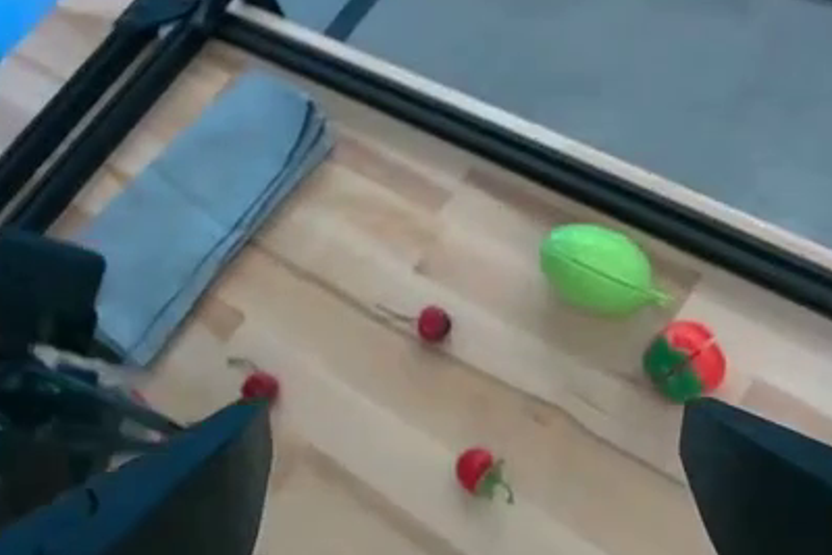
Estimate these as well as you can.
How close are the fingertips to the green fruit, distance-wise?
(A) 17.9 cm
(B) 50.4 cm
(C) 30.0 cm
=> (C)
